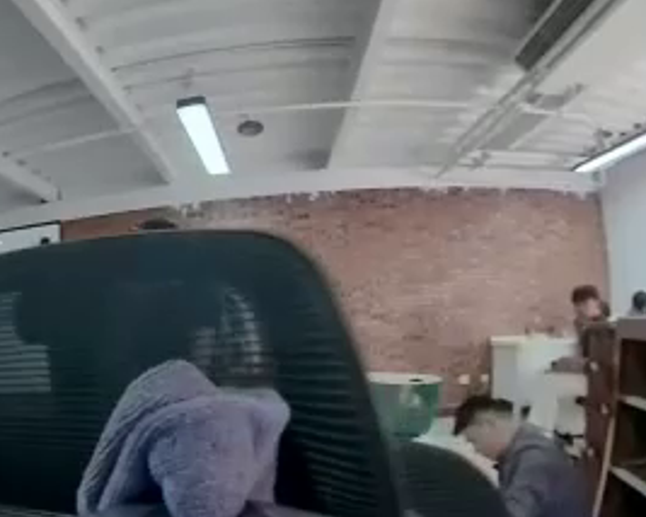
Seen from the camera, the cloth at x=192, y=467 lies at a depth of eight centimetres.
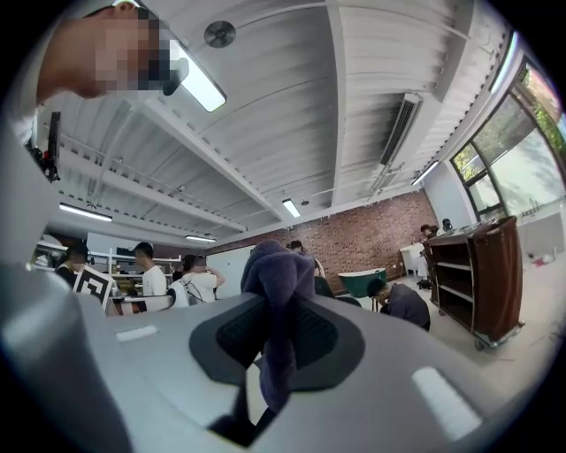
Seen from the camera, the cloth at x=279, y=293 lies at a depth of nine centimetres.
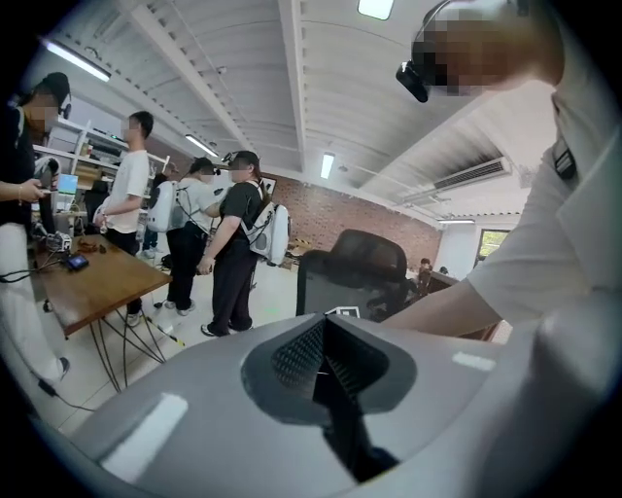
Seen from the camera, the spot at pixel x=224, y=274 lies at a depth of one hundred seventeen centimetres.
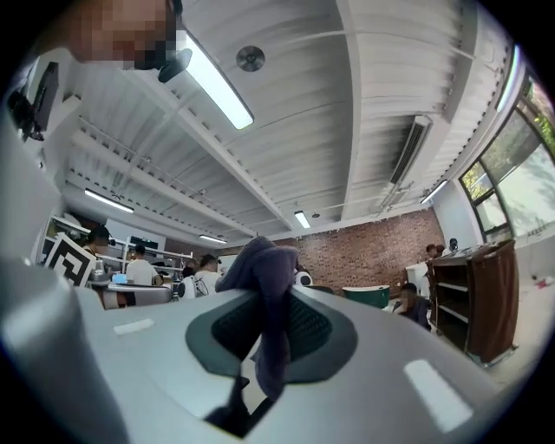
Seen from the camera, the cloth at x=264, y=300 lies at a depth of nine centimetres.
